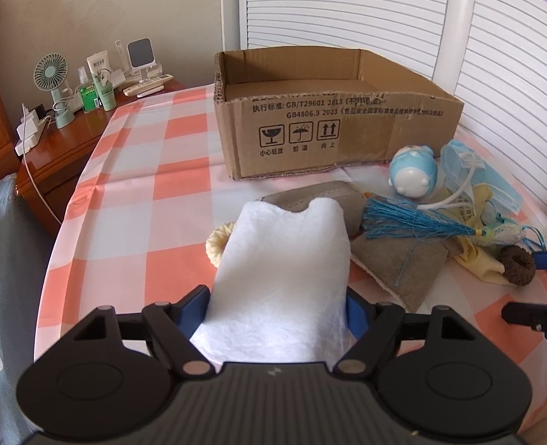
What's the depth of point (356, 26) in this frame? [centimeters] 48.2 cm
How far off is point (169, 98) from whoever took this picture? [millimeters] 387 mm
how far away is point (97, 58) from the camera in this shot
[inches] 16.6 in
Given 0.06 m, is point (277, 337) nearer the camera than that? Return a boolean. false
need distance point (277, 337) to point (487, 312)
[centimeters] 16.1 cm
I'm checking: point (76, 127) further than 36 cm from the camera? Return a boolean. true
